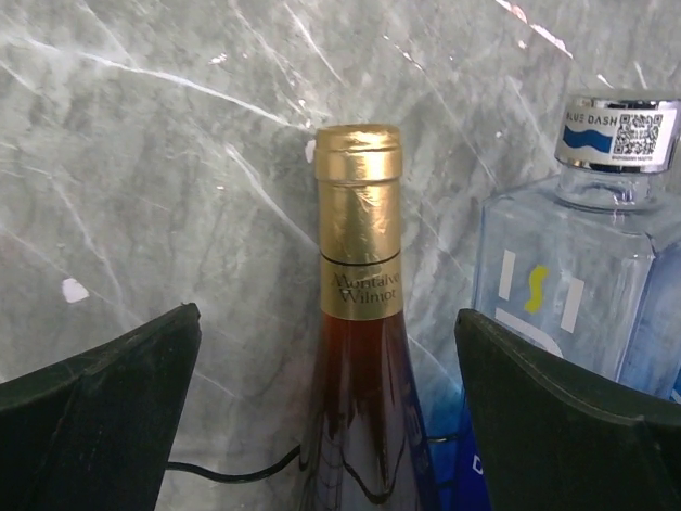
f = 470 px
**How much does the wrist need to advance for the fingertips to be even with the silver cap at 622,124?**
3.4 cm

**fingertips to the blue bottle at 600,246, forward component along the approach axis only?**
1.1 cm

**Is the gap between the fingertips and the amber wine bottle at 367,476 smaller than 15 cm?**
yes

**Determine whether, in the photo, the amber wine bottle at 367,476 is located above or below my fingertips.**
below

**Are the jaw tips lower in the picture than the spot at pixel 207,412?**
no

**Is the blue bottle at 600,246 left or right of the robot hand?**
right

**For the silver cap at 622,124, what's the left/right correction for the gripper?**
8.6 cm right

